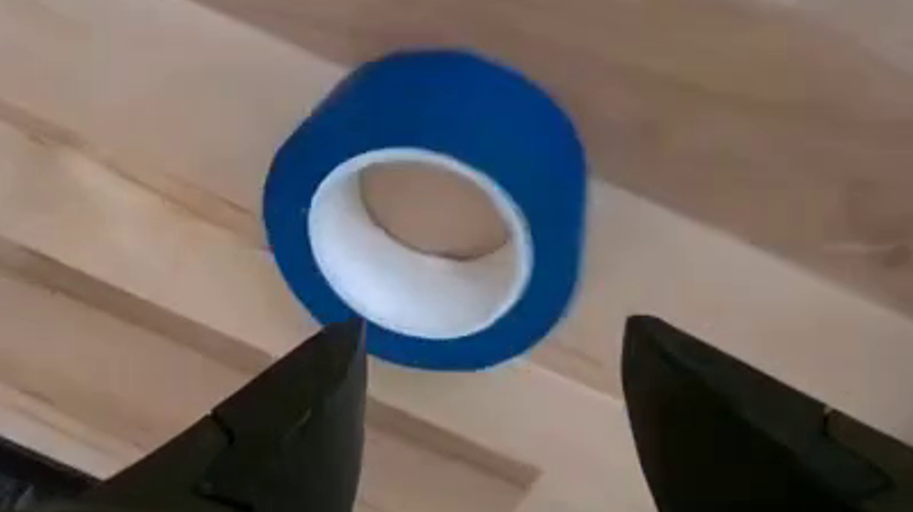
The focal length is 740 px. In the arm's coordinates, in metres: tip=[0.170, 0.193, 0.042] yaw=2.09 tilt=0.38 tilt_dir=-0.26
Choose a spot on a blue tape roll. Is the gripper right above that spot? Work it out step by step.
Blue tape roll: pixel (424, 206)
Going straight down, the gripper lands at: (548, 200)
Error right in the image ≈ -0.029 m
Error up in the image ≈ -0.017 m
Image right, in the arm's axes = (cos(yaw), sin(yaw)) = (cos(2.09), sin(2.09)) = (-0.496, 0.868)
Image up, in the arm's axes = (-sin(yaw), cos(yaw)) = (-0.868, -0.496)
Move = error right · image right + error up · image up = -0.029 · (-0.496, 0.868) + (-0.017) · (-0.868, -0.496) = (0.029, -0.017) m
Target = tip + move = (0.170, 0.193) + (0.029, -0.017) = (0.199, 0.176) m
Distance to move = √(0.029² + (-0.017)²) = 0.034 m
Lined up (within 0.02 m)? 0.034 ≥ 0.02, so no
